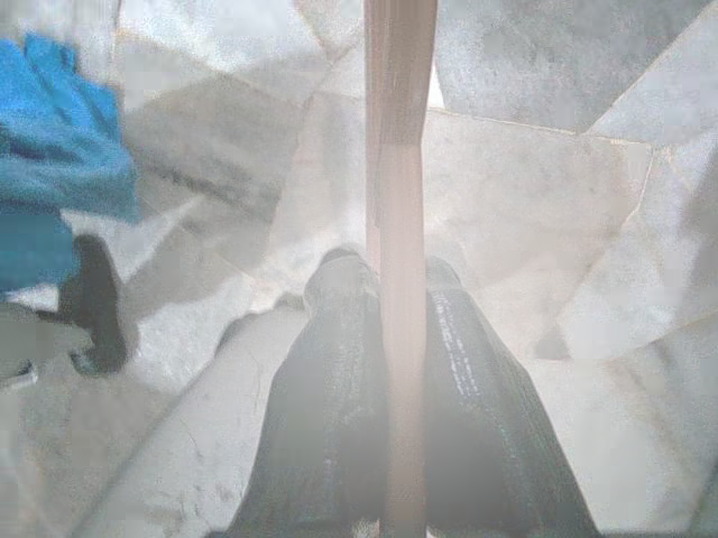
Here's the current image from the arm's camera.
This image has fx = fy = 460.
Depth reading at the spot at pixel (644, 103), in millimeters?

Around 632 millimeters.

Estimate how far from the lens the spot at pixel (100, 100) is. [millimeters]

Around 601 millimeters.

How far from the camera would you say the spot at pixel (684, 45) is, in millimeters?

Around 627 millimeters.

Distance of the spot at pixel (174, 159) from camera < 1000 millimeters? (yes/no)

Yes.

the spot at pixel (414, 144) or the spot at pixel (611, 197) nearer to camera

The spot at pixel (414, 144).

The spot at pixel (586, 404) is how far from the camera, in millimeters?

Around 674 millimeters.

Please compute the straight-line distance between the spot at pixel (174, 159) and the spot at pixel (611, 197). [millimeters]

Around 616 millimeters.

